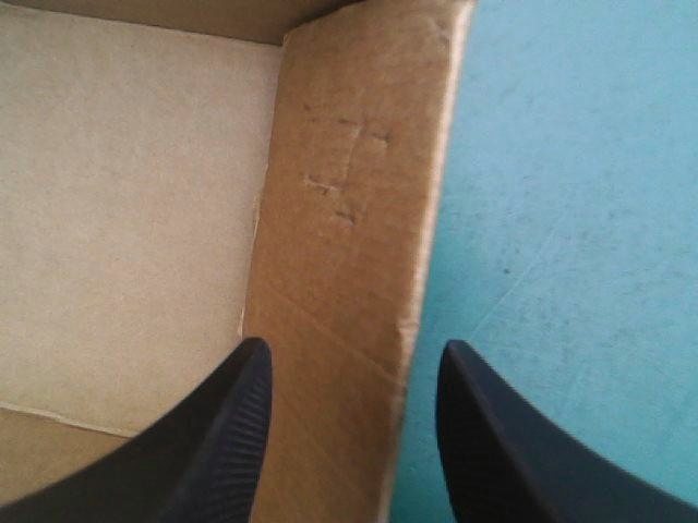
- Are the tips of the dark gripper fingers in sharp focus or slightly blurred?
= Slightly blurred
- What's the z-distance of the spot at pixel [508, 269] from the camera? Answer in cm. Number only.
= 21.9
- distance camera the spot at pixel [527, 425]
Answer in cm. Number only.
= 8.4
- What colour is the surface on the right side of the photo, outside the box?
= Teal blue
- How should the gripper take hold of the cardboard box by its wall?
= Place one finger on each side of the wall and close gently so the cardboard isn't crushed.
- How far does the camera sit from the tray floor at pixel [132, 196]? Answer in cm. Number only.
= 23.1
